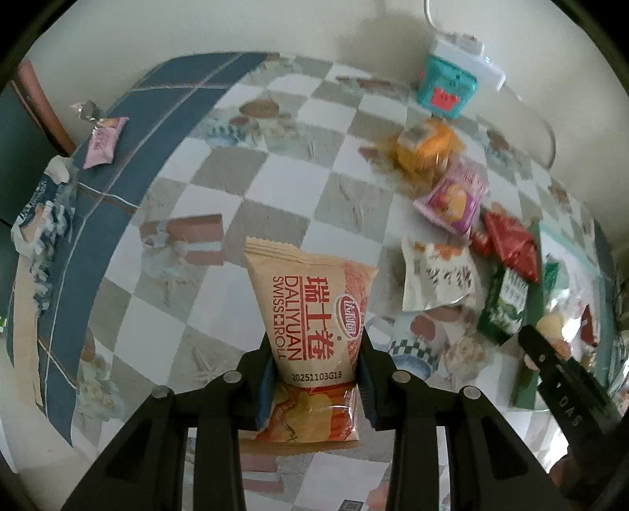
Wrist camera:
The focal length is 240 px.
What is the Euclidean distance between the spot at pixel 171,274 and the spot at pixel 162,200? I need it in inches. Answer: ~3.3 inches
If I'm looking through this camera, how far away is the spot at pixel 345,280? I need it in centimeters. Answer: The spot at pixel 345,280 sits about 10.1 centimeters away.
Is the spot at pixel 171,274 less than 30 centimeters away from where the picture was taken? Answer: Yep.
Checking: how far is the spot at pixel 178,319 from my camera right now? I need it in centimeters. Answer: Somewhere near 17.5 centimeters.
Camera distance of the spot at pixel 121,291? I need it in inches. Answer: Depth: 6.9 inches.
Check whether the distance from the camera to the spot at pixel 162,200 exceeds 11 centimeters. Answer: Yep.
